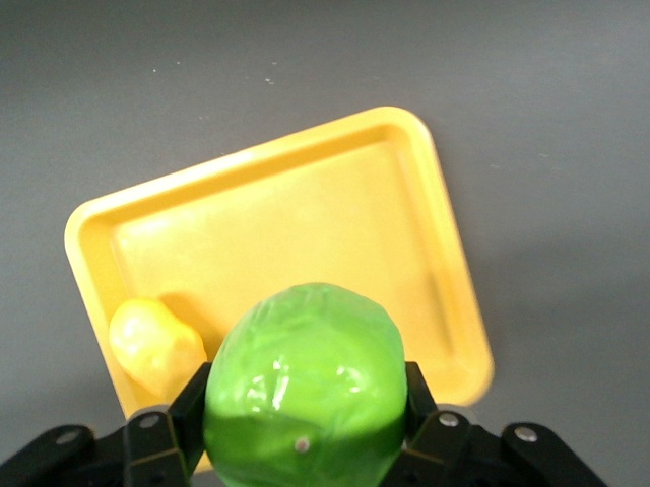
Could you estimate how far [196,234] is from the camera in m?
0.356

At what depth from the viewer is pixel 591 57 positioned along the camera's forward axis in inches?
13.08

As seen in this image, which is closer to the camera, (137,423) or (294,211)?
(137,423)

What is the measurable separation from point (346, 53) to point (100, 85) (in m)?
0.223

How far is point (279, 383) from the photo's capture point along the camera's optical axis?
116 millimetres

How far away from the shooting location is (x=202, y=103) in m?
0.347

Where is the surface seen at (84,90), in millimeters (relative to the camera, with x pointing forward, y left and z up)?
(351, 219, 139)

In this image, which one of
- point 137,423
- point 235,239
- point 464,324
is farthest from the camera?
point 235,239

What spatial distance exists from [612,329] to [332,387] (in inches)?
13.78

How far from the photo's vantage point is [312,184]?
34.8 centimetres

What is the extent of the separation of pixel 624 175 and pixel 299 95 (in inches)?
11.50

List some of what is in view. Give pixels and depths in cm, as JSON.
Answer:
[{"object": "tray", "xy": [305, 218], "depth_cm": 35.1}, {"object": "apple", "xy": [305, 391], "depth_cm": 11.5}]

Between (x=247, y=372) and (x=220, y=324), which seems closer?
(x=247, y=372)

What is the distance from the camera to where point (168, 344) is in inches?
12.13

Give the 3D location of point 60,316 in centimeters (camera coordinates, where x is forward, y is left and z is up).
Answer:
(36.8, 25.3, -6.7)

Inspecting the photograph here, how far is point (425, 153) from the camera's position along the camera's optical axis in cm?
31.8

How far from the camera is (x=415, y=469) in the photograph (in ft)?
0.279

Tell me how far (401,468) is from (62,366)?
400 mm
